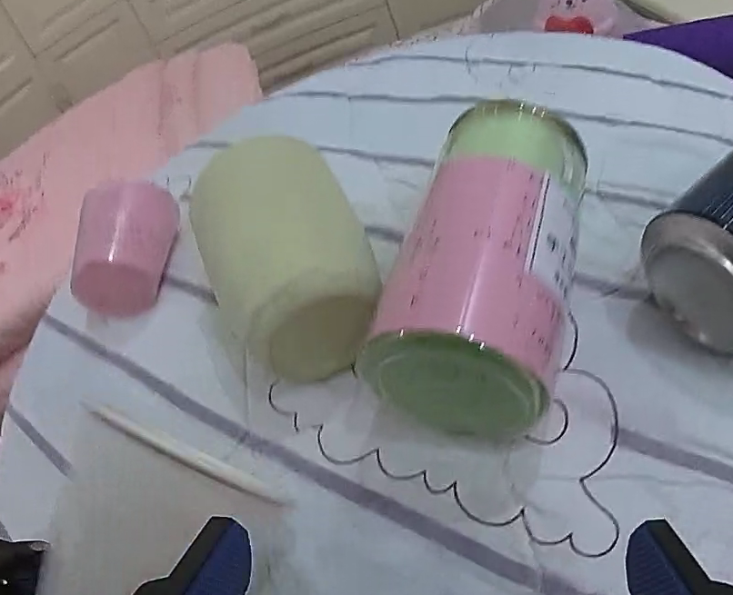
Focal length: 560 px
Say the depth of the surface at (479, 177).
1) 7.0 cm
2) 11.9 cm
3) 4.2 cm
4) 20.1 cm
4)

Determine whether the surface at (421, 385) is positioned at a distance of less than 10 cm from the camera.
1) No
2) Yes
1)

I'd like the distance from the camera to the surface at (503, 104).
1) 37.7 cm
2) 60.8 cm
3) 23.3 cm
3)

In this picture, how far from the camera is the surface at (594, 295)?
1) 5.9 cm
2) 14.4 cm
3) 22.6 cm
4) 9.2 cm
3)

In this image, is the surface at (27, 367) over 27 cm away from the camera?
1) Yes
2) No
1)

